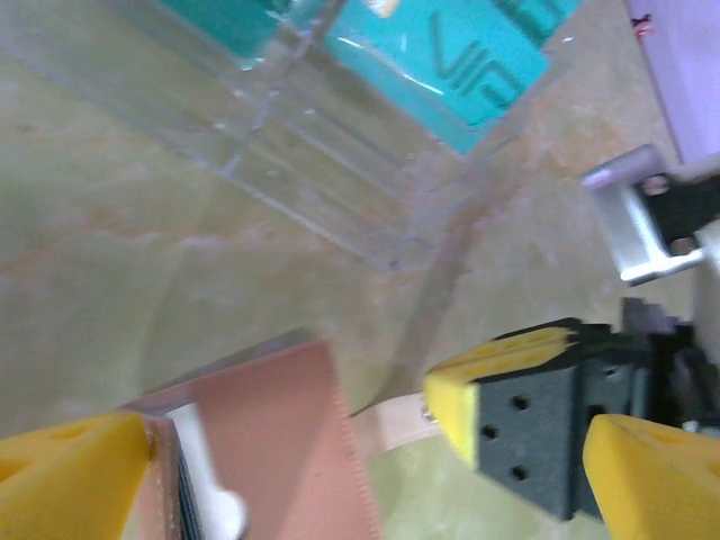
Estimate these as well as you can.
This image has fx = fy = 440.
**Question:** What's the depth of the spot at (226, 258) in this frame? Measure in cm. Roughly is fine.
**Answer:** 19 cm

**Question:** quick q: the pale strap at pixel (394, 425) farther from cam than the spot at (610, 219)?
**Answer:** yes

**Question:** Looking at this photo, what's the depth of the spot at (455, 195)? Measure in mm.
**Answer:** 281 mm

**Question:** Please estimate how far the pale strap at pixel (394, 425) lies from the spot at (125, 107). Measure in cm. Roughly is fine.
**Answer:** 19 cm

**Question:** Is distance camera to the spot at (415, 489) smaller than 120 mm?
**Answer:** no

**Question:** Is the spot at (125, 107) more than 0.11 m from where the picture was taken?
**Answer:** yes

